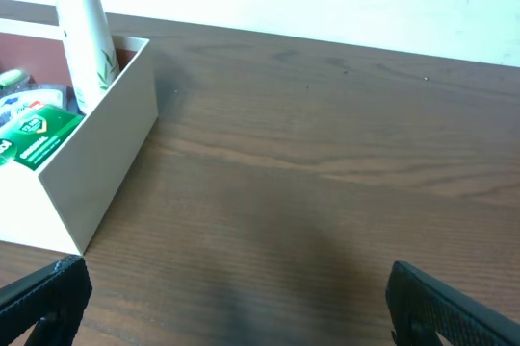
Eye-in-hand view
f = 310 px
Compared with the jaws, is the container at pixel column 101, row 153 on the left or the right? -> left
How far must the jaws travel forward to reach the level of the container at pixel column 101, row 153? -> ~0.158 meters
